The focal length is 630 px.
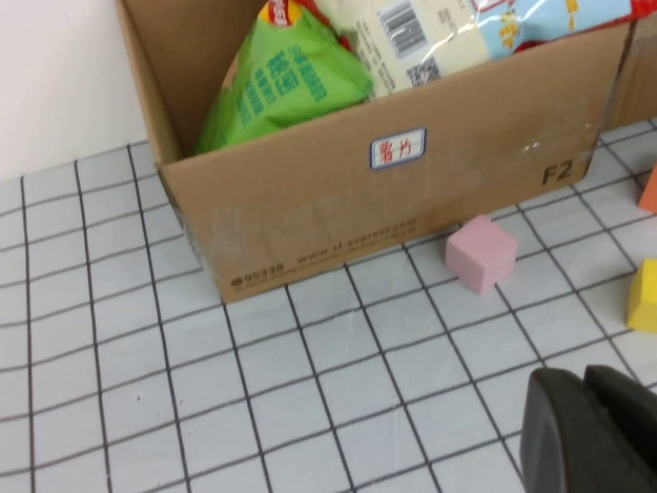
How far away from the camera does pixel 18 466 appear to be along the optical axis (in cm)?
41.1

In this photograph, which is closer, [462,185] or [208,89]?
[462,185]

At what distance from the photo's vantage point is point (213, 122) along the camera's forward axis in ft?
1.461

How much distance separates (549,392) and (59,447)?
39.5cm

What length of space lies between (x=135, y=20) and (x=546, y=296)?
36.8 centimetres

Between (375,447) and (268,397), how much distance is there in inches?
3.09

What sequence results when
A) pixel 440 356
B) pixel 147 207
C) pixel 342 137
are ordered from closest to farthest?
pixel 342 137 < pixel 440 356 < pixel 147 207

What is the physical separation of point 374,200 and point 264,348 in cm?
13.0

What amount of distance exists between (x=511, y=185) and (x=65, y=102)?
0.371 m

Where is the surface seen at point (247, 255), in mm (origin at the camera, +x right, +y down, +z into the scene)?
(-55, 6, 428)

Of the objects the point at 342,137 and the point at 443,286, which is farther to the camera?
the point at 443,286

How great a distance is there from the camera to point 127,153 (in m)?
0.585

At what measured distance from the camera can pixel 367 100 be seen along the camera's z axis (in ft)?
1.247

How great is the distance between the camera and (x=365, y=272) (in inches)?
18.79

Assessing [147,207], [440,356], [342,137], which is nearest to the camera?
[342,137]

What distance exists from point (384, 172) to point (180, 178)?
13.0 cm

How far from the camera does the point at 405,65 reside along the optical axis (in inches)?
14.82

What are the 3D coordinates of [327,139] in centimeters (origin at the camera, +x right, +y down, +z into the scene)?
(-0.1, -6.2, 37.0)

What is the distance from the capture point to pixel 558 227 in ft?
1.585

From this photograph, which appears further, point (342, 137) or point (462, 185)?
point (462, 185)

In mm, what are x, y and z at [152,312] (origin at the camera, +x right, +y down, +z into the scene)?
(-131, 50, 474)

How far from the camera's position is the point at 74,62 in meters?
0.516

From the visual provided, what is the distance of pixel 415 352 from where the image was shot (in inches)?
17.01
